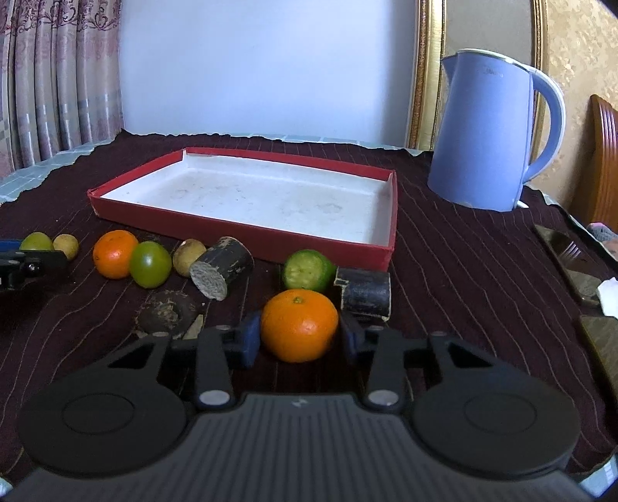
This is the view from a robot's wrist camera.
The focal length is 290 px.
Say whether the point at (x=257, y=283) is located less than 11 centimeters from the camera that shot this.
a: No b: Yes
a
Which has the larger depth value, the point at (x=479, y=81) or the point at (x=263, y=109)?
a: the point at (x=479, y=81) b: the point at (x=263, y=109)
b
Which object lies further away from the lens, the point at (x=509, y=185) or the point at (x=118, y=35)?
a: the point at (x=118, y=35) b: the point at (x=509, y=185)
a
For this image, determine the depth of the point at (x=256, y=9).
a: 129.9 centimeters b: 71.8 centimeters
b
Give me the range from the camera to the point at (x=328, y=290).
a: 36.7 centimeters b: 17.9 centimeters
b
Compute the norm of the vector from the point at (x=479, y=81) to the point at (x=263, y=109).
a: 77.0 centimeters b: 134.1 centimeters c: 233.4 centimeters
a
